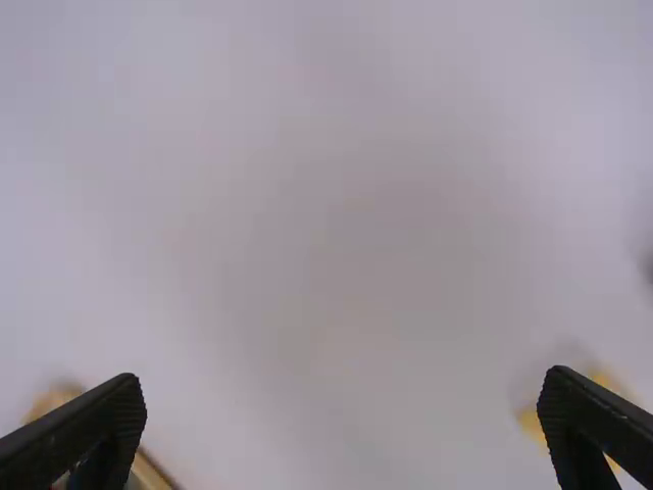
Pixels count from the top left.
Looking through the camera, the spot at pixel (x=236, y=142) is about 20 centimeters away.
In camera coordinates, the spot at pixel (x=178, y=431) has a depth of 28 centimeters.
Along the camera's viewing axis, the spot at pixel (x=370, y=253) is 20 centimeters out.
Judging by eye, the spot at pixel (x=390, y=87) is 18 centimeters from the camera.
Of the spot at pixel (x=315, y=225) and the spot at pixel (x=106, y=410), nearest the camera position is the spot at pixel (x=106, y=410).
The spot at pixel (x=315, y=225) and the spot at pixel (x=106, y=410) are 14 centimeters apart.
Going straight from the spot at pixel (x=166, y=167) to the spot at pixel (x=236, y=142) covers 5 centimeters.
